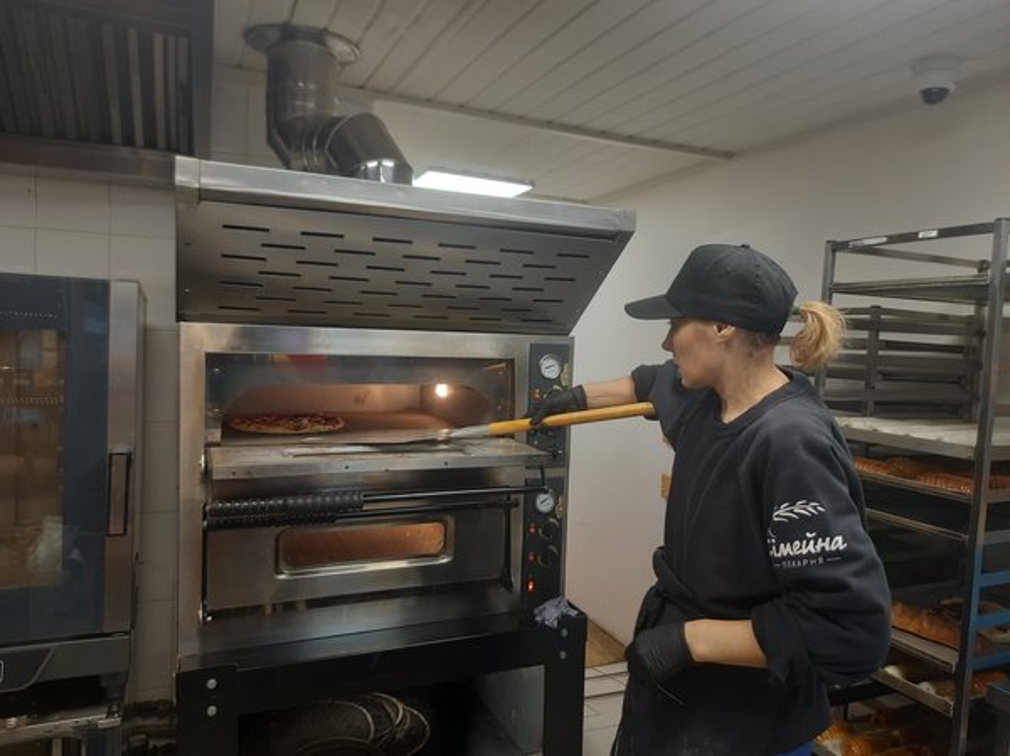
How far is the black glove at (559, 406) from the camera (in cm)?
161.0
